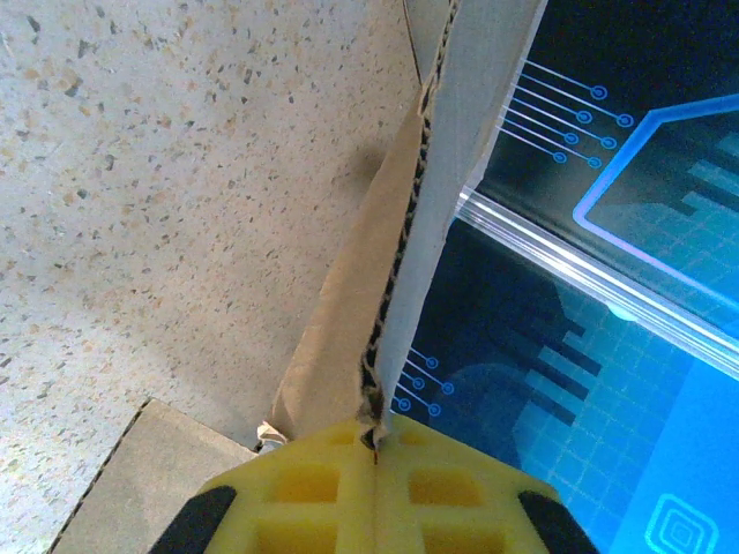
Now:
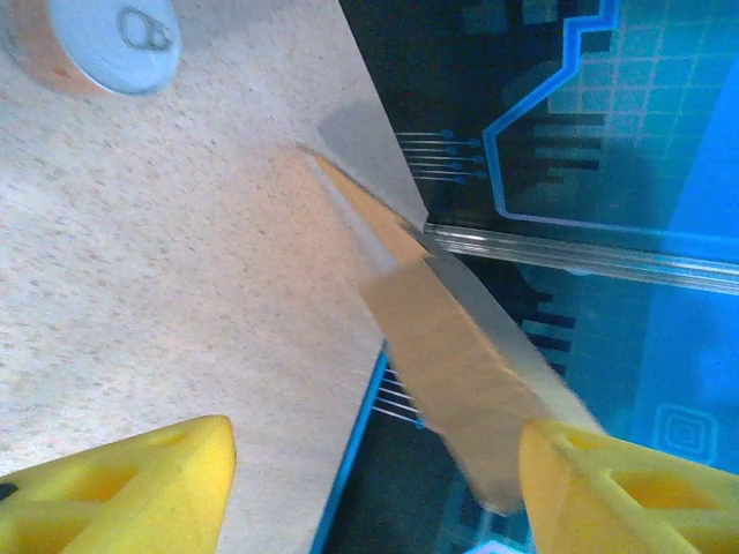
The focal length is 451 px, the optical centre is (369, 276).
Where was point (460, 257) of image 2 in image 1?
[488, 241]
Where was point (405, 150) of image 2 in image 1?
[519, 89]
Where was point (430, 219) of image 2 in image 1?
[478, 187]
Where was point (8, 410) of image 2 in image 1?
out of view
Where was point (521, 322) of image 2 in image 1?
[541, 347]
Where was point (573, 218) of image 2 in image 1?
[658, 257]
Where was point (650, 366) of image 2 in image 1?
[666, 448]
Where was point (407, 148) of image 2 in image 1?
[523, 86]
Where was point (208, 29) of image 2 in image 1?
out of view
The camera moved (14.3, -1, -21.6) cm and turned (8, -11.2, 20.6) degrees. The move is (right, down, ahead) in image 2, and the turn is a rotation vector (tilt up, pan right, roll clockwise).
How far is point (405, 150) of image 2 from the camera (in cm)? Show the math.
Match in image 1: (519, 89)
Lens distortion: small
Without the rotation = (519, 89) rotated by (-8, 11.2, -20.6) degrees = (543, 91)
Disparity in x = 543 - 405 = 138 px
Pixels from centre = 543 - 369 = 174 px
Depth = (focal length × move right - pixels from centre × move ahead) / disparity = (451 × 14.3 - 174 × (-21.6)) / 138 = (6449.3 - (-3758.4)) / 138 = 10207.7 / 138 = 74.0 cm
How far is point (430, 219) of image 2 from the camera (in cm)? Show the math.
Match in image 1: (478, 187)
Lens distortion: small
Without the rotation = (478, 187) rotated by (-8, 11.2, -20.6) degrees = (542, 197)
Disparity in x = 542 - 430 = 112 px
Pixels from centre = 542 - 369 = 173 px
Depth = (focal length × move right - pixels from centre × move ahead) / disparity = (451 × 14.3 - 173 × (-21.6)) / 112 = (6449.3 - (-3736.8)) / 112 = 10186.1 / 112 = 90.9 cm
